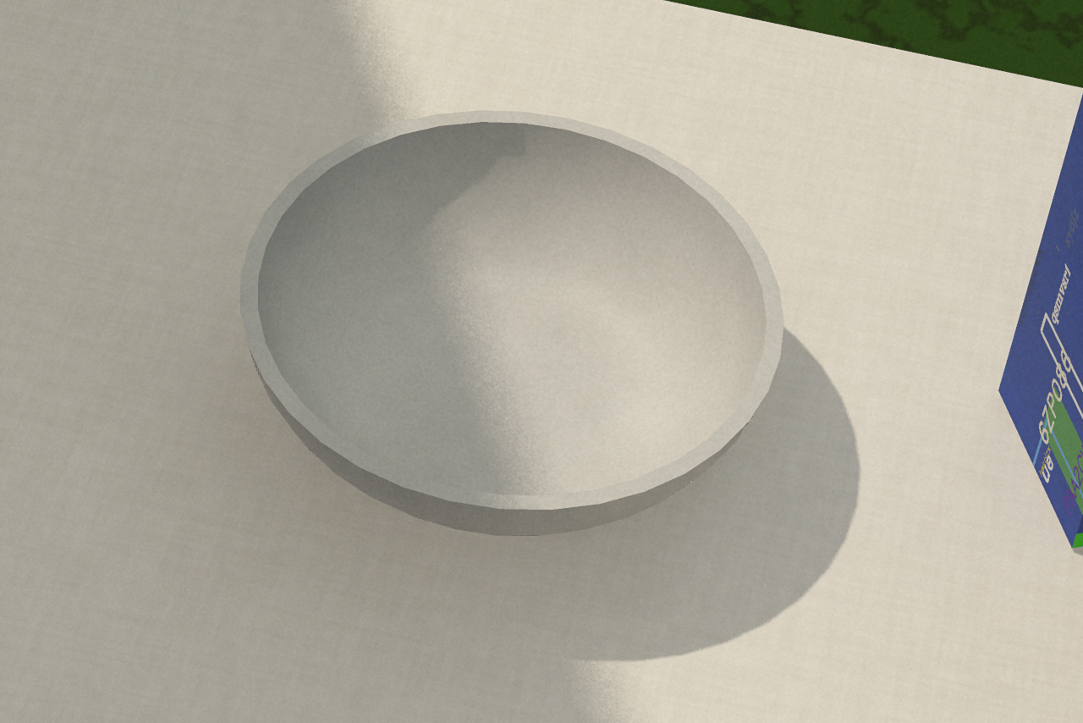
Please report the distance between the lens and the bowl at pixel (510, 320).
Around 592 mm
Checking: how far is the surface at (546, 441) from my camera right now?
Around 574 mm
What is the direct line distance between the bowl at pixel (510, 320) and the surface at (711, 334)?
Around 37 mm
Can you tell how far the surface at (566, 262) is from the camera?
Around 598 mm
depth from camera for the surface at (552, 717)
Around 540 mm
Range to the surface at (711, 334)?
Around 581 mm
